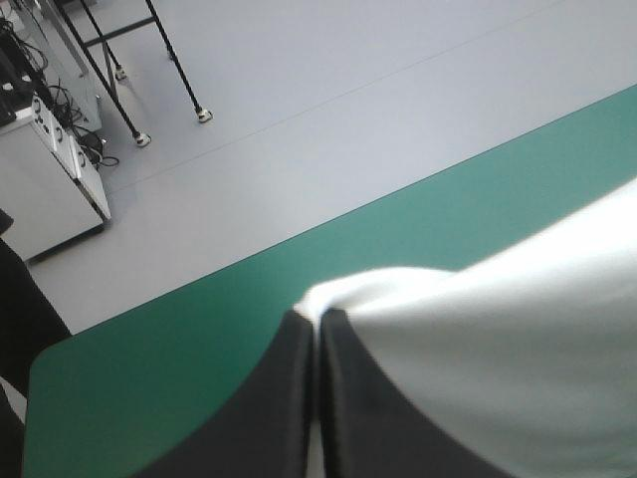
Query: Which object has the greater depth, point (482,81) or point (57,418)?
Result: point (482,81)
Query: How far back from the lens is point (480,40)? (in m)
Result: Maybe 2.53 meters.
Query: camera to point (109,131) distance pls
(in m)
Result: It's 2.82 meters away.
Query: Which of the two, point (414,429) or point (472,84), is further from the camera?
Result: Looks like point (472,84).
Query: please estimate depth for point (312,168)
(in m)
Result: Looks like 2.13 meters.
